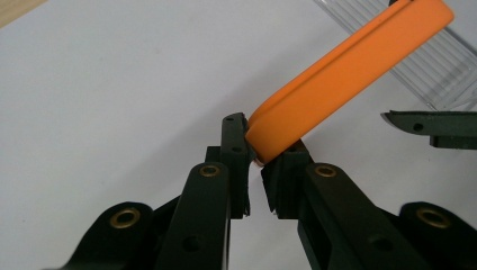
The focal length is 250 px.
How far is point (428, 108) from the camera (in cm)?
26.4
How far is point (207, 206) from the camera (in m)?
0.06
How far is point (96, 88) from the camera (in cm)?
26.7
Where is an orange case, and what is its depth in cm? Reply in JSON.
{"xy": [365, 56], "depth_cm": 8.3}
